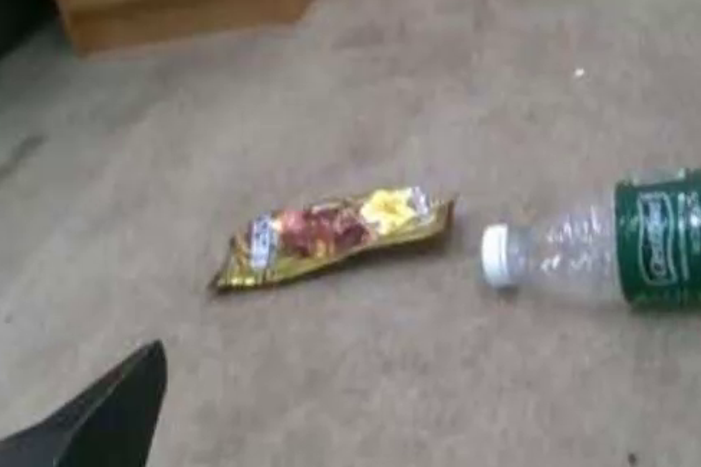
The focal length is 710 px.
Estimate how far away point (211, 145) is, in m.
0.764
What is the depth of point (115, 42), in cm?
107.3
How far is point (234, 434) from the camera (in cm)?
46.3
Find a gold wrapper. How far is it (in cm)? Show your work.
Pixel: (285, 244)
Edge pixels: (226, 262), (446, 199)
Span in pixels = sqrt((446 - 226)^2 + (262 - 199)^2) = 229 px
Physical span ≈ 18.5 cm
Depth = focal length * physical span / span in pixels = 710 * 18.5 / 229 = 57.4 cm
